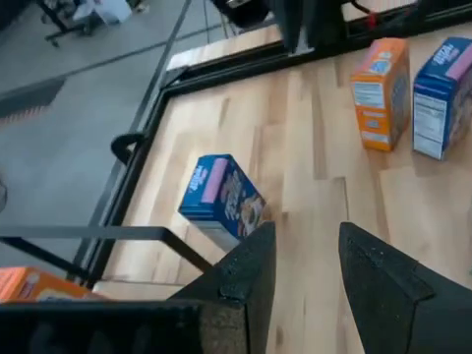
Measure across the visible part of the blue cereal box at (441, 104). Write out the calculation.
True size ≈ 13.5 cm
Endpoints: (430, 155), (457, 37)
Size in the image = √((457 - 430)² + (155 - 37)²) = 121 px
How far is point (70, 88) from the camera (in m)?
3.02
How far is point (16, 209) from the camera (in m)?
2.13
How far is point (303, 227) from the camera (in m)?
0.40
